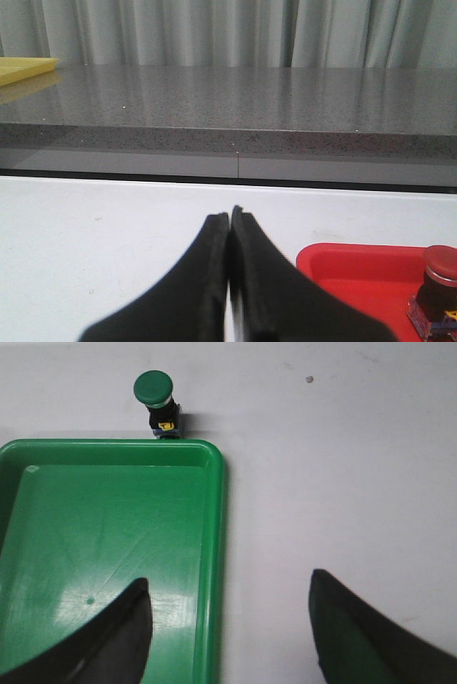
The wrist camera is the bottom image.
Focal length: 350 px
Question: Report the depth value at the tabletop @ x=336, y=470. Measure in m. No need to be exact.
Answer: about 0.38 metres

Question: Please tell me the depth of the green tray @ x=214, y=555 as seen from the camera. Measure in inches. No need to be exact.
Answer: about 13 inches

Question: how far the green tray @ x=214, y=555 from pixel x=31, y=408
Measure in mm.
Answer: about 300 millimetres

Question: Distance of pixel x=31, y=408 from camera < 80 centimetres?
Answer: yes

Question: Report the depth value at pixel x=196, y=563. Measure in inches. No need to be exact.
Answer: about 14 inches

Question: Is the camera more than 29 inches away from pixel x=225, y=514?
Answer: no

